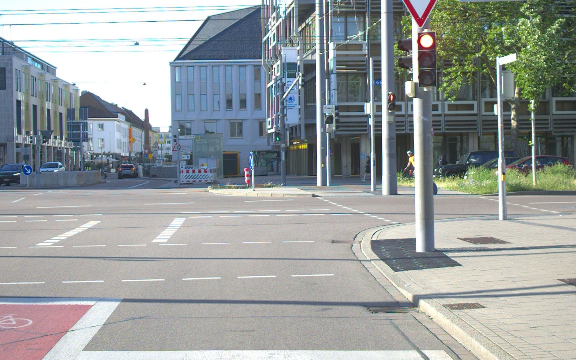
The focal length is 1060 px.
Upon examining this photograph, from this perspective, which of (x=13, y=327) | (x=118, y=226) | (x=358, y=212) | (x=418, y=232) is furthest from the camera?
(x=358, y=212)

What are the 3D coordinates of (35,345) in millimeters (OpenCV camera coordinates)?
(-1992, 1295, 8361)

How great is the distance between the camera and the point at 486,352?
26.1ft

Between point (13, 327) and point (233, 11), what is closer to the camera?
point (13, 327)

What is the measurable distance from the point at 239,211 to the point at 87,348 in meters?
19.3

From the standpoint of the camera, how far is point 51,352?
804 cm

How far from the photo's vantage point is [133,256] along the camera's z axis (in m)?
15.7

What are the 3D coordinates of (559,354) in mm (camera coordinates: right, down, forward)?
(1934, 1235, 7564)

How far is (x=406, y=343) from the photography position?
339 inches

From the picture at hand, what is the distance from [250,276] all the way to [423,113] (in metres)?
58.5

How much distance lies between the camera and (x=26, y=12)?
124 ft

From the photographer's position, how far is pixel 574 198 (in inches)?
1278

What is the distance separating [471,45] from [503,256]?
58535 millimetres

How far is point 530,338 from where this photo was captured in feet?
27.0

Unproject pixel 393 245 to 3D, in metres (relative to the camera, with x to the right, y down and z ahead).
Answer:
(1.75, 1.08, 17.54)

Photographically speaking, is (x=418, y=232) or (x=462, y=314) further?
(x=418, y=232)

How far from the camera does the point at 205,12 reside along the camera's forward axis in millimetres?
38700

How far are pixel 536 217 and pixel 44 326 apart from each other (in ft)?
56.5

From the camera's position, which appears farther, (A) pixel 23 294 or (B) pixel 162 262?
(B) pixel 162 262

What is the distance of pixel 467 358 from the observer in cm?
804

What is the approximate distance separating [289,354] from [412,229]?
43.2 ft

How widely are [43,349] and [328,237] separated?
10.9m

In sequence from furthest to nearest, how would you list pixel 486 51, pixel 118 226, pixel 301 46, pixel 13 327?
pixel 301 46 > pixel 486 51 > pixel 118 226 > pixel 13 327
